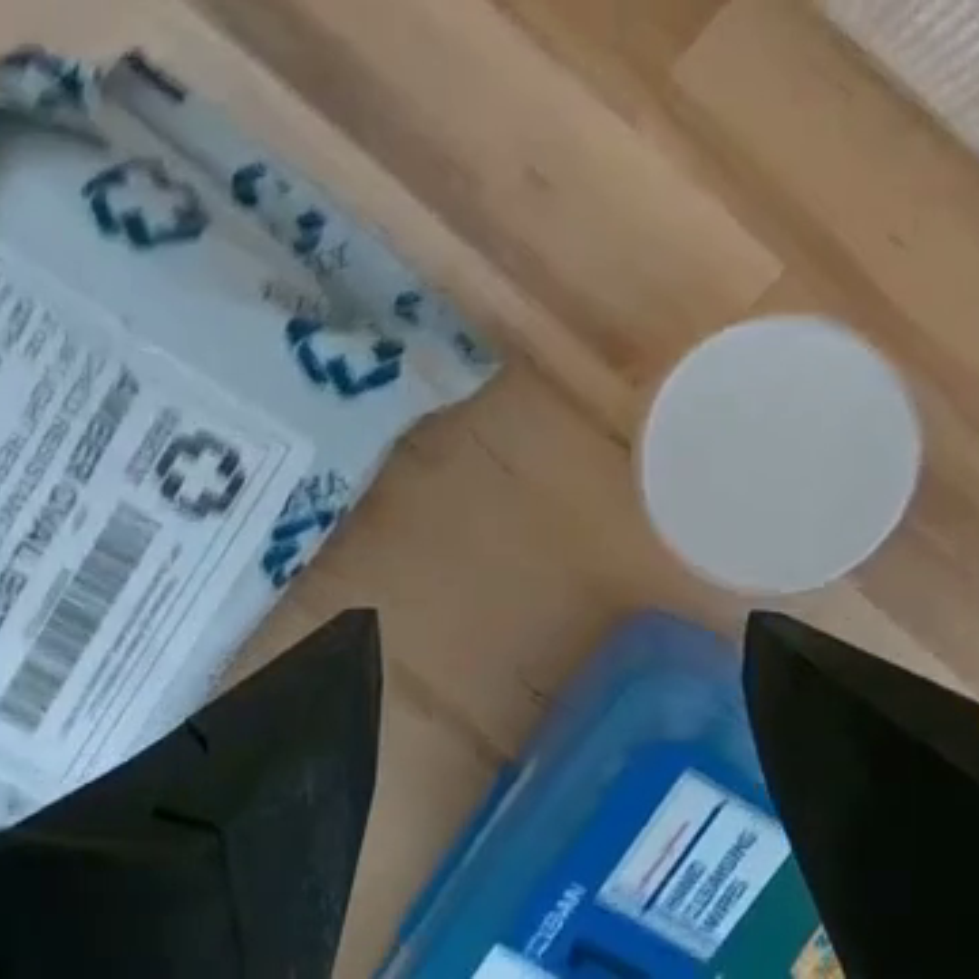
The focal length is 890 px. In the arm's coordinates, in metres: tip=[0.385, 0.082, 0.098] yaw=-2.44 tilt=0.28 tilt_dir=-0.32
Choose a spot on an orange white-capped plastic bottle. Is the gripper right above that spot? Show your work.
Orange white-capped plastic bottle: pixel (779, 455)
Where the gripper would land: (603, 515)
Offset right in the image ≈ 0.030 m
Offset up in the image ≈ 0.020 m
Image right, in the arm's axes = (cos(yaw), sin(yaw)) = (cos(-2.44), sin(-2.44)) = (-0.764, -0.645)
Image up, in the arm's axes = (-sin(yaw), cos(yaw)) = (0.645, -0.764)
Move = offset right * image right + offset up * image up = 0.030 * (-0.764, -0.645) + 0.020 * (0.645, -0.764) = (-0.010, -0.035) m
New position = tip + move = (0.385, 0.082) + (-0.010, -0.035) = (0.375, 0.047) m
Length of the move = sqrt((-0.010)^2 + (-0.035)^2) = 0.036 m
Lined up (within 0.02 m)? 0.036 >= 0.02, so no
